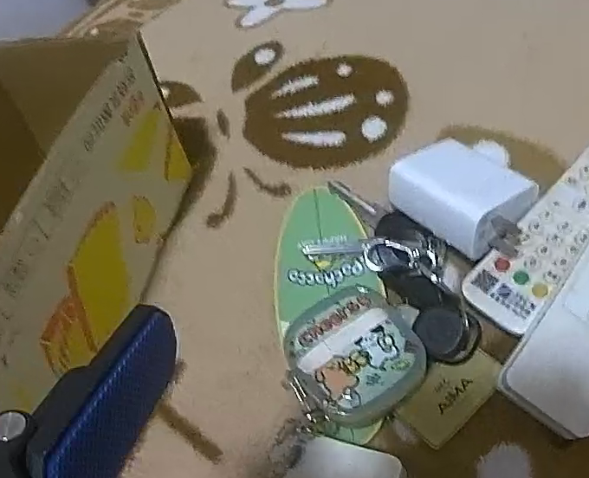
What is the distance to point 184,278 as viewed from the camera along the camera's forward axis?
0.302 metres

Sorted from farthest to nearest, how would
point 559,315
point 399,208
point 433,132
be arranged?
point 433,132 > point 399,208 > point 559,315

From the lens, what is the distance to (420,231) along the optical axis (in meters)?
0.274

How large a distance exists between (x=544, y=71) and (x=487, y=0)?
114mm

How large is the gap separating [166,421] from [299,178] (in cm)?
16.3

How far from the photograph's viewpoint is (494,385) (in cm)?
22.1

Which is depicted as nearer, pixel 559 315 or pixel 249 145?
pixel 559 315

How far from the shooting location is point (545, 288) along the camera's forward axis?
22.8cm

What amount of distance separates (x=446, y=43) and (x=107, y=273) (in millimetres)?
289

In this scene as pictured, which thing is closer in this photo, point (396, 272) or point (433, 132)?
point (396, 272)

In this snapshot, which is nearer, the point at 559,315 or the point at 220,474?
the point at 559,315

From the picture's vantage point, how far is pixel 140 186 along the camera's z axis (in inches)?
11.32

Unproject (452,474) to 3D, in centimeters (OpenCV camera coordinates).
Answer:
(6.2, 10.4, 20.7)

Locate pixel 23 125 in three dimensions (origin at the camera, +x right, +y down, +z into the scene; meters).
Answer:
(-0.205, -0.075, 0.356)

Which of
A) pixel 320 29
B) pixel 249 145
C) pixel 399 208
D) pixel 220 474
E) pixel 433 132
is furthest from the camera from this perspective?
pixel 320 29

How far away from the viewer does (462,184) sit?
0.835 feet

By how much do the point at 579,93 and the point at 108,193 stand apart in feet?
0.978

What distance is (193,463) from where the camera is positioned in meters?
0.236

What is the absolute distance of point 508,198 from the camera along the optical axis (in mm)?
242

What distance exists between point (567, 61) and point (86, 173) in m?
0.324

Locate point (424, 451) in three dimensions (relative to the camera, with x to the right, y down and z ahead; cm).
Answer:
(5.3, 9.5, 21.7)

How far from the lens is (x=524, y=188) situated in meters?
0.247

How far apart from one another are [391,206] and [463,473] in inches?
5.92
